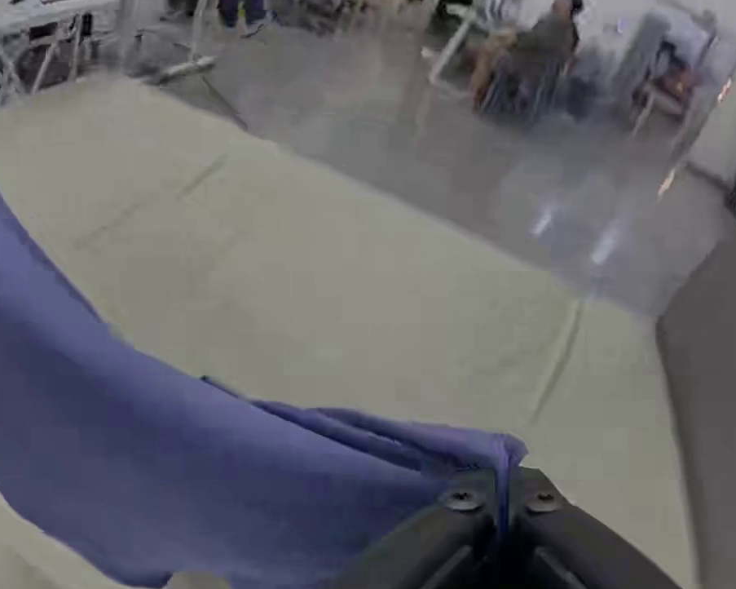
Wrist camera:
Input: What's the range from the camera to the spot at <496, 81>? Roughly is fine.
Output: 3.67 m.
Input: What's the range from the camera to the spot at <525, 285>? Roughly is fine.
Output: 1.14 m.
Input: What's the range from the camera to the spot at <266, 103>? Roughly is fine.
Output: 2.71 m.
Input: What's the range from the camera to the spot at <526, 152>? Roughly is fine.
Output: 3.53 m.
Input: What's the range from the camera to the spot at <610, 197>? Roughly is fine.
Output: 3.43 m.
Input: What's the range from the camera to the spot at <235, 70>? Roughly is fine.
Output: 2.98 m.
